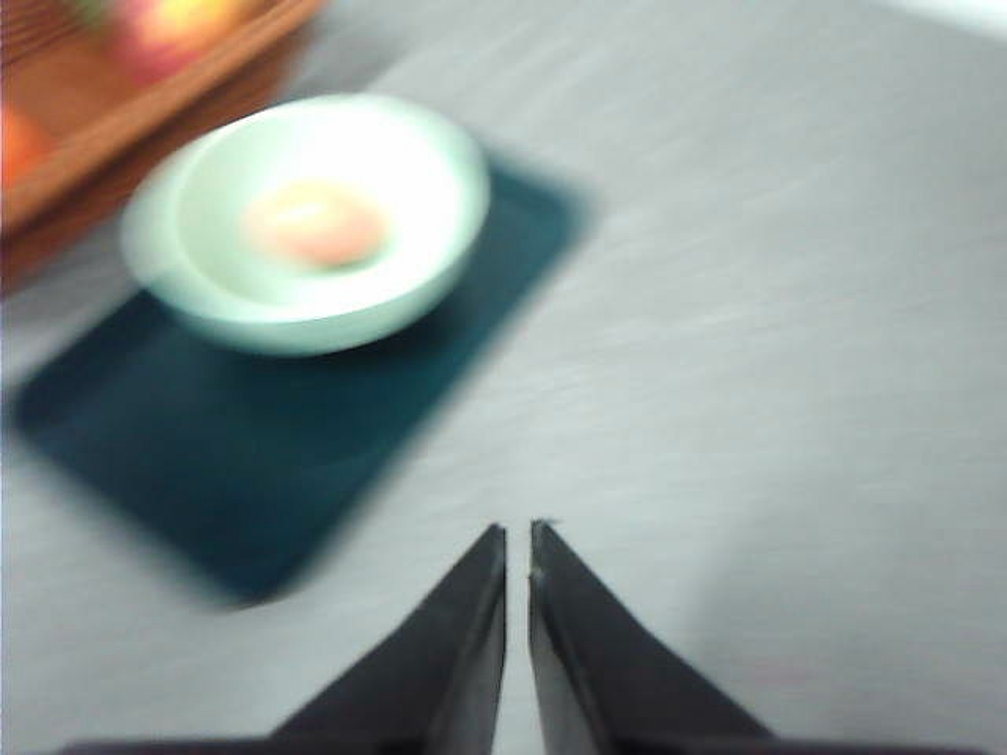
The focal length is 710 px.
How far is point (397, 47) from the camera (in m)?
0.50
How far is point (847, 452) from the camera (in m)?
0.33
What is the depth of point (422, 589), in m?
0.28
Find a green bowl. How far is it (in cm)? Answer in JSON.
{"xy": [386, 148], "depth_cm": 33.2}
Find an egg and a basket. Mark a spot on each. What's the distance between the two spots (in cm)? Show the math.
Egg: at (312, 220), depth ≈ 34.4 cm
Basket: at (114, 126), depth ≈ 34.7 cm
Gap in the image plane ≈ 10.7 cm
Depth gap = 34.7 − 34.4 = 0.3 cm
Distance = √(gap in the image plane² + depth gap²) = √(10.7² + 0.3²) = 10.7 cm
